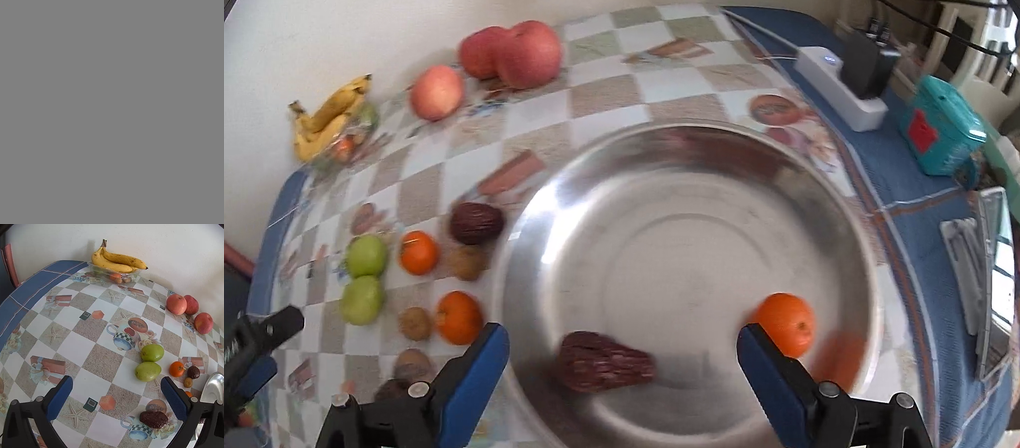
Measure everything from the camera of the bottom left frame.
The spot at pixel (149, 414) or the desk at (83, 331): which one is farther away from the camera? The desk at (83, 331).
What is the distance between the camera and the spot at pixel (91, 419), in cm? About 14.0cm.
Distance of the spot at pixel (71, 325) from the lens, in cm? About 23.3cm.
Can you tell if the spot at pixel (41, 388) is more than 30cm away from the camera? No.
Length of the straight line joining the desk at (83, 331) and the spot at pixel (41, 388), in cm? About 15.3cm.
